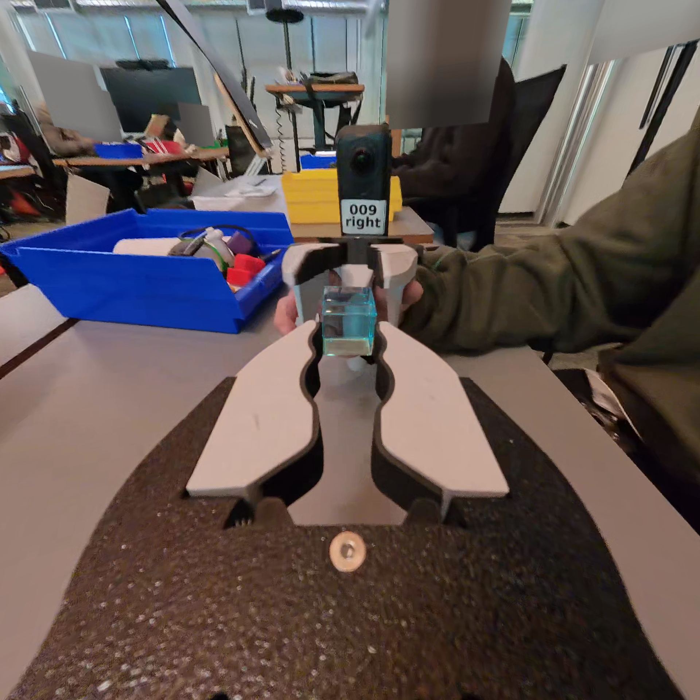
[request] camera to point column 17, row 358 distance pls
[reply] About 34.1 centimetres from the camera.
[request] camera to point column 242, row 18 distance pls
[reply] About 491.1 centimetres from the camera.
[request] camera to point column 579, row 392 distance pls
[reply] About 33.1 centimetres from the camera.
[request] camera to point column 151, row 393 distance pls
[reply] About 29.2 centimetres from the camera.
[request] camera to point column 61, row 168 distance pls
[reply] About 268.1 centimetres from the camera.
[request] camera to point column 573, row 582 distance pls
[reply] About 4.9 centimetres from the camera.
